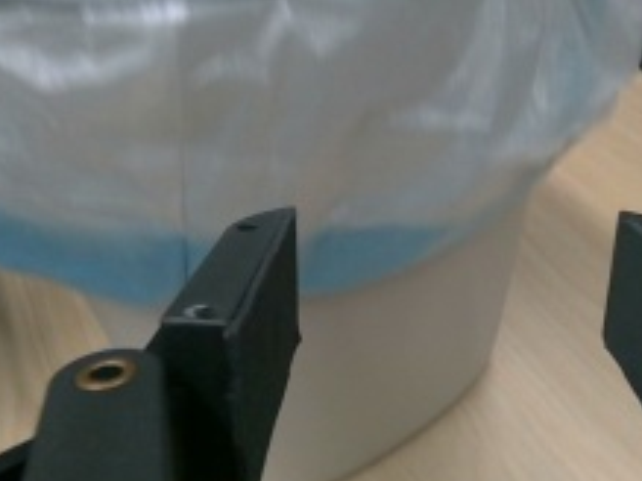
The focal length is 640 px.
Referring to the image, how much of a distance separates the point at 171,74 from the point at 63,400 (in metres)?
0.077

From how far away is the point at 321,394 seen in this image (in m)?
0.241

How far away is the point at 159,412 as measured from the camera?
0.063 metres

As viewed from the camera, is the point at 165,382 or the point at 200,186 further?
the point at 200,186

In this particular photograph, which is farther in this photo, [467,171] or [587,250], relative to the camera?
[587,250]

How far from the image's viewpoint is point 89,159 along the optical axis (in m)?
0.139

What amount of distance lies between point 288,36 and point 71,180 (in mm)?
57

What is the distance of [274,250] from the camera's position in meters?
0.089

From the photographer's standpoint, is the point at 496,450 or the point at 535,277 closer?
the point at 496,450

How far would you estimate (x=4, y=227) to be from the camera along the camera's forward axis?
161 millimetres

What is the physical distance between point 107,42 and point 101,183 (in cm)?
3.3

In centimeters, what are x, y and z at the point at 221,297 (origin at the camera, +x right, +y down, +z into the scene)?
(-1.1, 0.7, 7.6)

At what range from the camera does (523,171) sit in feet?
0.563

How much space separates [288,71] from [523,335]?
0.260m

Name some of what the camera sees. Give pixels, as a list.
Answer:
- blue-and-clear liner bag [212, 133]

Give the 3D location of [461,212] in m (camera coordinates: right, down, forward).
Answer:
(0.039, -0.008, 0.173)

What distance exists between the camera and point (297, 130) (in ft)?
0.458

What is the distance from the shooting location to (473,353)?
0.297 meters
